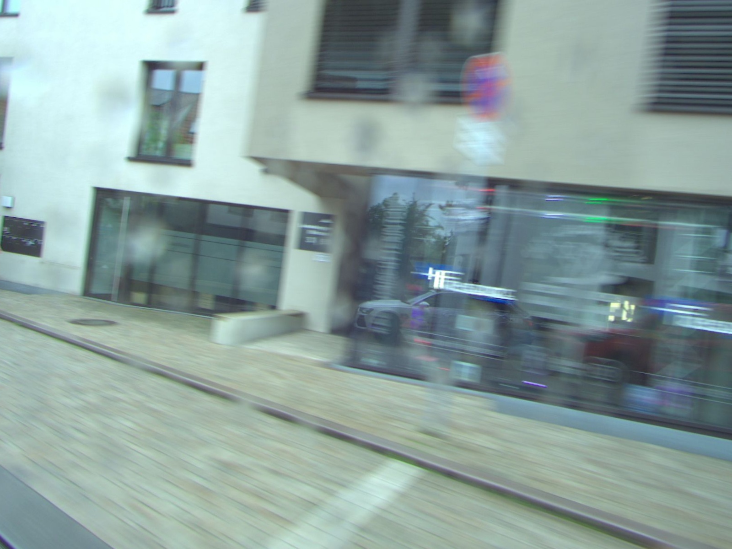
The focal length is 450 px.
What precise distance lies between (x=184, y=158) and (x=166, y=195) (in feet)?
3.56

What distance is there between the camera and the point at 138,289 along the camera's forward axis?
12858 millimetres

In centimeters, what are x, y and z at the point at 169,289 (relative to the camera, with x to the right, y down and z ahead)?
(-557, 41, 1263)

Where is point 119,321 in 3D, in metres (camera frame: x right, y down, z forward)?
(-4.66, 0.85, 8.39)

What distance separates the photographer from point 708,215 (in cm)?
566

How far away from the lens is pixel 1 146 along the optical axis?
41.3 feet

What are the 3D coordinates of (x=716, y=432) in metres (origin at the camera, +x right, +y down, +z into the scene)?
(4.03, 1.75, 5.23)

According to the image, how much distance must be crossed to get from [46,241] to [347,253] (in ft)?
26.7

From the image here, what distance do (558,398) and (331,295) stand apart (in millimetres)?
5055

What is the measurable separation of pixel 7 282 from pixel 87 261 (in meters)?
2.59

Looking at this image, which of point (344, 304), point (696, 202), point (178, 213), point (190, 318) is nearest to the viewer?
point (696, 202)

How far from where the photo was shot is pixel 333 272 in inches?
380

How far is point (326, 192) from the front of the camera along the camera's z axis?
903cm

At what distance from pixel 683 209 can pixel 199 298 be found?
10.9 metres

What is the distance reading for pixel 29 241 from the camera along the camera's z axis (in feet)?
39.0

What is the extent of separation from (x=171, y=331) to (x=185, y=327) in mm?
607

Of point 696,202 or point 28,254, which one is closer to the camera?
point 696,202

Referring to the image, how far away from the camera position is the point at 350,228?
10205 millimetres

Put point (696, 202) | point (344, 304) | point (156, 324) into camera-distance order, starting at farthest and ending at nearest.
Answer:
point (344, 304) → point (156, 324) → point (696, 202)

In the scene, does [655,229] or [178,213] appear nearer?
[655,229]

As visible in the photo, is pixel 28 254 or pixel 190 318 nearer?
pixel 190 318

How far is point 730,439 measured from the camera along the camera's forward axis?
5.21 m

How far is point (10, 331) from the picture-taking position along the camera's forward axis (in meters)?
6.90
